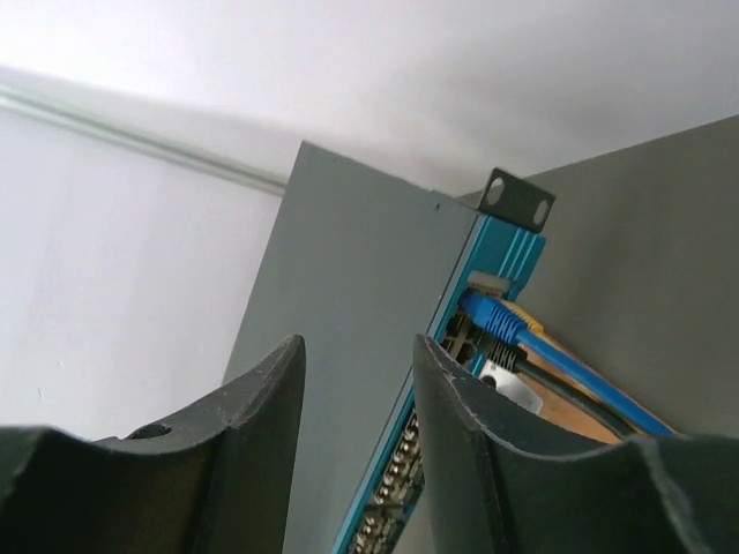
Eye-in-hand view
Q: Hand placement for shoving the black plug @ x=499, y=353 toward the gripper: left or right side of it, from the camera's view?
A: Right
Q: If the gripper was sweeping leftward in the camera view to line up with the black plug @ x=499, y=353 and stopped now, which describes its error, overshot or stopped short?
A: Overshot
